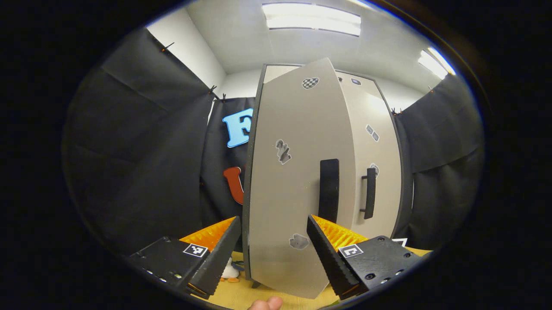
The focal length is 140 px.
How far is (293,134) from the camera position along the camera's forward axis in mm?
322

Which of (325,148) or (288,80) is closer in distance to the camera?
(325,148)

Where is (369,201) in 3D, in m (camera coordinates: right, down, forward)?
(0.201, 0.110, 0.246)

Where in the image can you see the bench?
(241, 295)

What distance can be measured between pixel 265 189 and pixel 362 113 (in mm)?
371

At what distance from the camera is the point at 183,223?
2.105 ft

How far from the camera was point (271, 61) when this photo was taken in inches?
52.65

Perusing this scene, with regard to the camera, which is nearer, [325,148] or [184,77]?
[325,148]

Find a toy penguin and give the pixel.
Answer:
(227, 271)

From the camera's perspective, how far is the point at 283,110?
35.0 cm

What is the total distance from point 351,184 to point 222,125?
1.131 m

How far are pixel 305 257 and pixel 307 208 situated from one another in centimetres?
14.6

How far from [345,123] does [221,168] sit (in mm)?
965

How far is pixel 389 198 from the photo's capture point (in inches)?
11.84

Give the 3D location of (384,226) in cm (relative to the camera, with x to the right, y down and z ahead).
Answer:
(32.7, 24.1, 28.0)

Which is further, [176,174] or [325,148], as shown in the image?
[176,174]

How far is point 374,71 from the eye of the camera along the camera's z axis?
4.018 feet

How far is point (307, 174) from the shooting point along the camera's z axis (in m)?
0.289

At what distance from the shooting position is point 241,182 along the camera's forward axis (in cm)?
101.5
